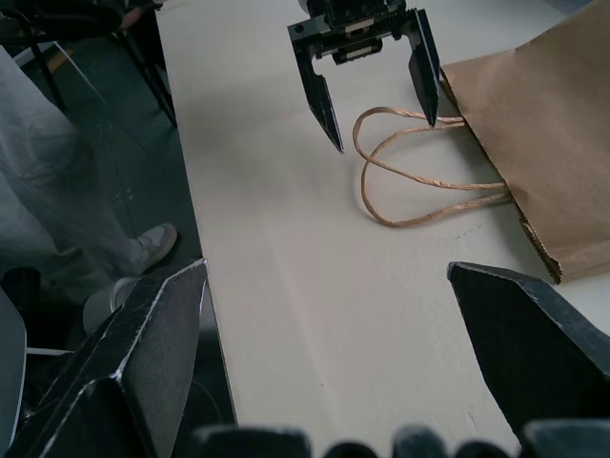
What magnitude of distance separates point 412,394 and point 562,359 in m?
0.156

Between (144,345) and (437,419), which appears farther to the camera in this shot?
(437,419)

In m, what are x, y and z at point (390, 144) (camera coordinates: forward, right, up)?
(0.295, 0.070, 0.065)

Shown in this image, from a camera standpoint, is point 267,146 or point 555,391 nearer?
point 555,391

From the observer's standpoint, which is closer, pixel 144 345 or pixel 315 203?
pixel 144 345

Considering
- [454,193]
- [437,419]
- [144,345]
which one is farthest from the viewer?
[454,193]

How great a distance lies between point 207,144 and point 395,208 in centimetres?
17.6

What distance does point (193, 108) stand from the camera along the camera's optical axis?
0.370 metres

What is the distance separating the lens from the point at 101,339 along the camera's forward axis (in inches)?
2.49

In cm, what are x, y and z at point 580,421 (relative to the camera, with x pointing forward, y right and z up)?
(6.0, 4.5, -3.1)

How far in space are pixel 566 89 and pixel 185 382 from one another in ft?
1.087

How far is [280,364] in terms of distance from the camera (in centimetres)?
22.1

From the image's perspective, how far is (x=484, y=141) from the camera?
275 mm

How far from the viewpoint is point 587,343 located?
0.061 m

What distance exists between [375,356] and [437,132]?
0.181m

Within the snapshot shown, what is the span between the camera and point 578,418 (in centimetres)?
6.1

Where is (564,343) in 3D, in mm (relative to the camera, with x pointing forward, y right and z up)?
(63, 45, -19)

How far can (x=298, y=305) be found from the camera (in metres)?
0.241

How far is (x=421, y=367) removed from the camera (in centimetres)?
20.9

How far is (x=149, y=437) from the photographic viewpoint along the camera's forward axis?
6.3 cm

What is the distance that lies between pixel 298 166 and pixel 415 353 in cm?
16.4

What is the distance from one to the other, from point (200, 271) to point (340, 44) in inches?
7.82

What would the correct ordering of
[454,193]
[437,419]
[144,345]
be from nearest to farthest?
[144,345]
[437,419]
[454,193]
